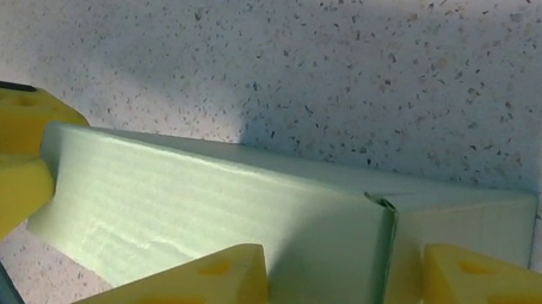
Input: How far must the end effector move forward until its tips are level with the paper box at (215, 210)?
Output: 1.9 centimeters
Input: Where does the paper box at (215, 210) sit laterally compared with the fingertips?
Output: Left: 3.0 centimeters
